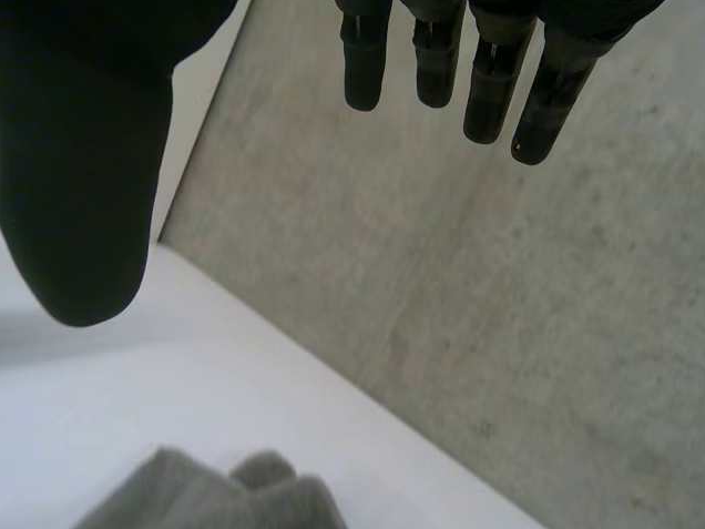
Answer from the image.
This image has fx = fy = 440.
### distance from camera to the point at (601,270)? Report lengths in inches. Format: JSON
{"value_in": 23.5}

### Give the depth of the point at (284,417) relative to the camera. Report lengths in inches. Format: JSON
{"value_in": 24.2}

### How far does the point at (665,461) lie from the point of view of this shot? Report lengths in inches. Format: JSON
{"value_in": 22.1}

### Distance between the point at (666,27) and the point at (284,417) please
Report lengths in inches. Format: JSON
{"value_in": 28.7}

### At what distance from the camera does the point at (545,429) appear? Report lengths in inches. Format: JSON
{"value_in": 24.6}

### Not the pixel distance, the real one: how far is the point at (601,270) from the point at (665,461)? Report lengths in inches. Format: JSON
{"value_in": 10.1}

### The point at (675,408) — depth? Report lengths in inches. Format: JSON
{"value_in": 21.9}

